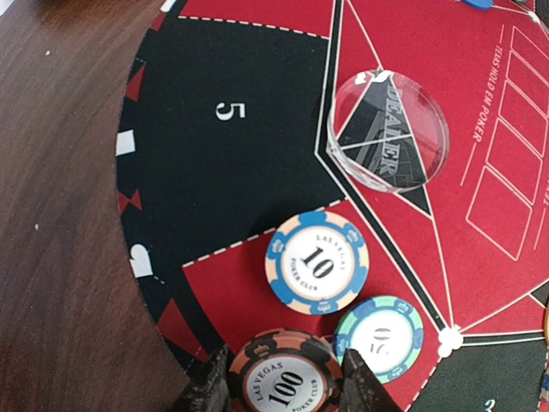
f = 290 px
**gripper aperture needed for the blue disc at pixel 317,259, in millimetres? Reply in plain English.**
To fit around the blue disc at pixel 317,259, the fingers should spread 40 millimetres.

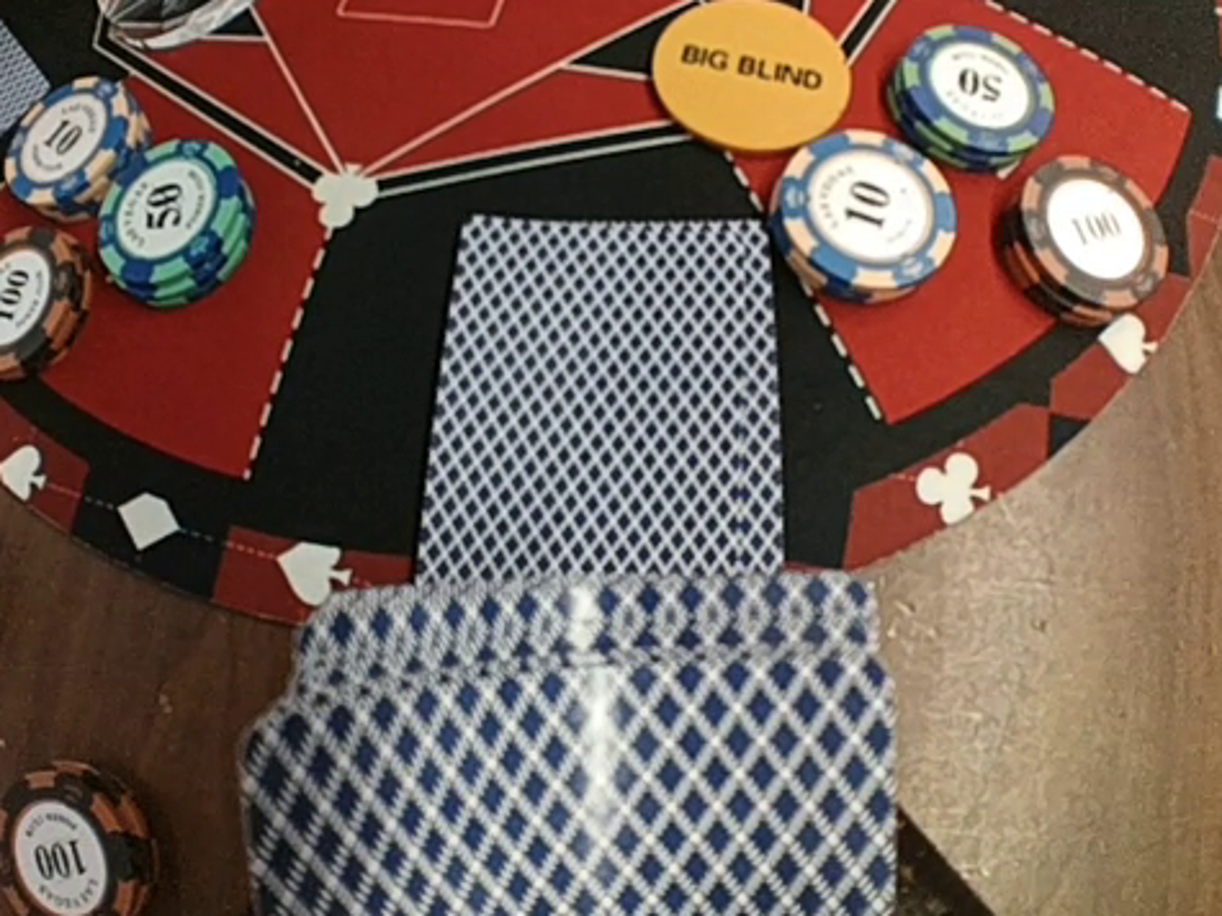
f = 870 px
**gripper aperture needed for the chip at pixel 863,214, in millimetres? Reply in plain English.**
To fit around the chip at pixel 863,214, the fingers should spread 40 millimetres.

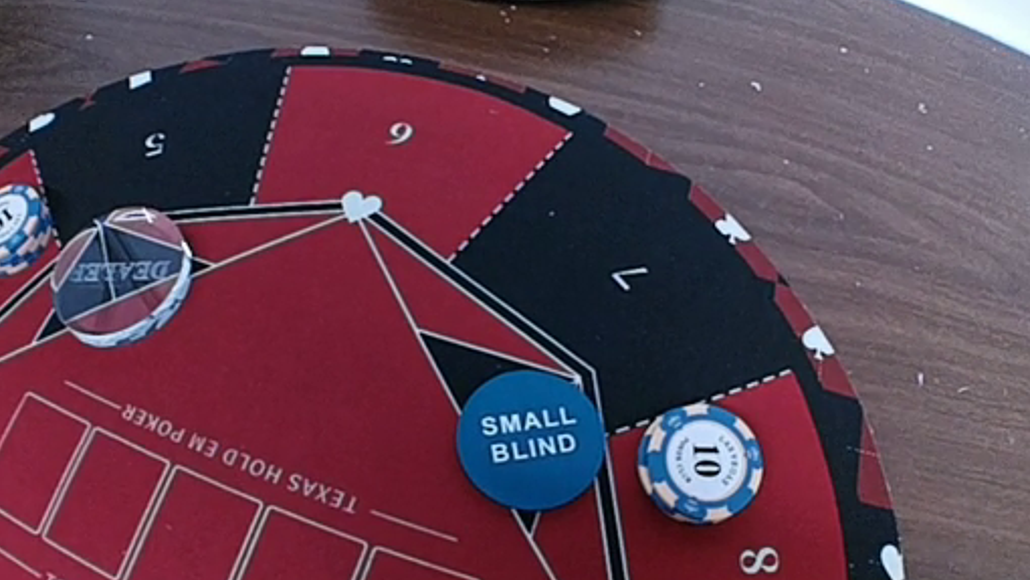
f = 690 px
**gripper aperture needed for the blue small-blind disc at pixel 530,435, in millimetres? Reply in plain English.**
To fit around the blue small-blind disc at pixel 530,435, the fingers should spread 48 millimetres.

